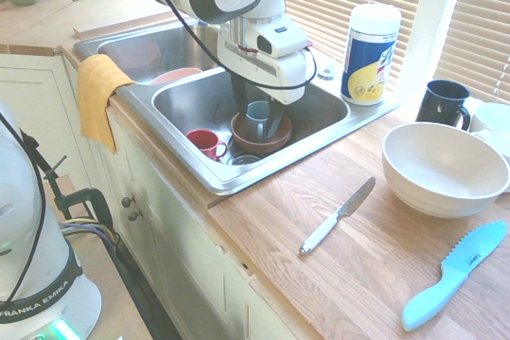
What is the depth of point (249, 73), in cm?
63.6
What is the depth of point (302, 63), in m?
0.559
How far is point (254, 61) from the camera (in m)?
0.615
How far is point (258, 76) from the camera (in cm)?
61.6
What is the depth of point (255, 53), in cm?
59.0
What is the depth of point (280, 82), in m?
0.573
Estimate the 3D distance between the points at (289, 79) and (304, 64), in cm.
3.4
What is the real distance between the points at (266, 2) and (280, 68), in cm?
9.5
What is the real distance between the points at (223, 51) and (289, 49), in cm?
17.7
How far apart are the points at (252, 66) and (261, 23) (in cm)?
9.0
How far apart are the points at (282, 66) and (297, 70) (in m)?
0.027
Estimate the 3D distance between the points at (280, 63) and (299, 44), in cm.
3.9
